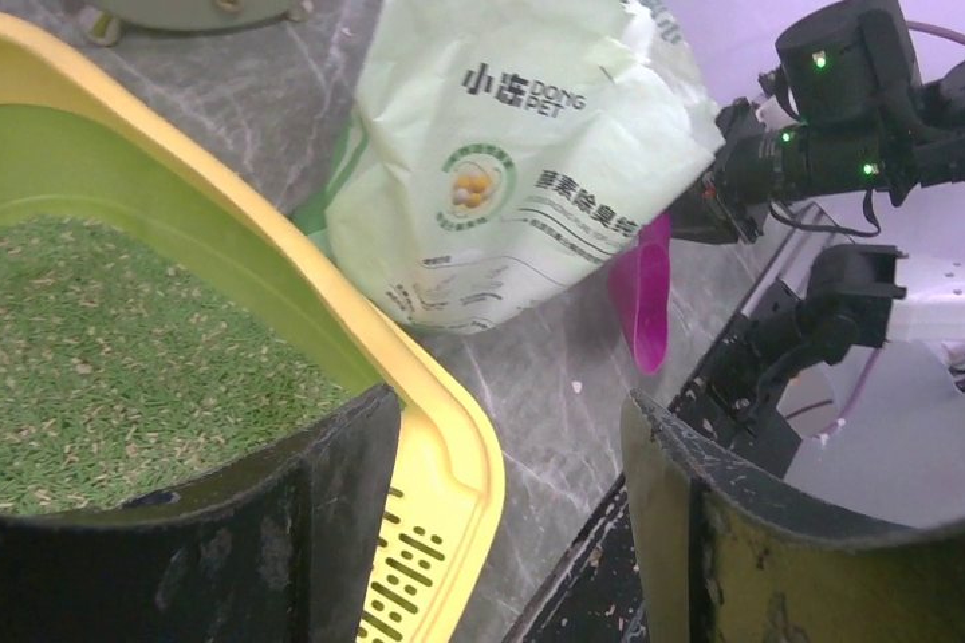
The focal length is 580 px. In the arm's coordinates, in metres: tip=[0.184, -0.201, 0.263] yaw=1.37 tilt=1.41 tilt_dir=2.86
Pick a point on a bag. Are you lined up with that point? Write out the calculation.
Bag: at (531, 134)
Where the gripper would land, going straight down: (340, 528)
Error right in the picture ≈ 0.032 m
Error up in the picture ≈ 0.160 m
Picture right, in the arm's axes = (cos(yaw), sin(yaw)) = (cos(1.37), sin(1.37)) = (0.199, 0.980)
Picture up, in the arm's axes = (-sin(yaw), cos(yaw)) = (-0.980, 0.199)
Move = error right × picture right + error up × picture up = 0.032 × (0.199, 0.980) + 0.160 × (-0.980, 0.199) = (-0.150, 0.063) m
Goal = tip + move = (0.184, -0.201) + (-0.150, 0.063) = (0.034, -0.138) m
Length of the move = √((-0.150)² + 0.063²) = 0.163 m
Lined up (within 0.02 m)? 0.163 ≥ 0.02, so no
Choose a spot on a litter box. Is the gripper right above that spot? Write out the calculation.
Litter box: at (77, 154)
Where the gripper would land, going straight down: (340, 528)
Error right in the picture ≈ -0.179 m
Error up in the picture ≈ 0.173 m
Picture right, in the arm's axes = (cos(yaw), sin(yaw)) = (cos(1.37), sin(1.37)) = (0.199, 0.980)
Picture up, in the arm's axes = (-sin(yaw), cos(yaw)) = (-0.980, 0.199)
Move = error right × picture right + error up × picture up = -0.179 × (0.199, 0.980) + 0.173 × (-0.980, 0.199) = (-0.205, -0.141) m
Goal = tip + move = (0.184, -0.201) + (-0.205, -0.141) = (-0.021, -0.342) m
Length of the move = √((-0.205)² + (-0.141)²) = 0.249 m
Lined up (within 0.02 m)? 0.249 ≥ 0.02, so no
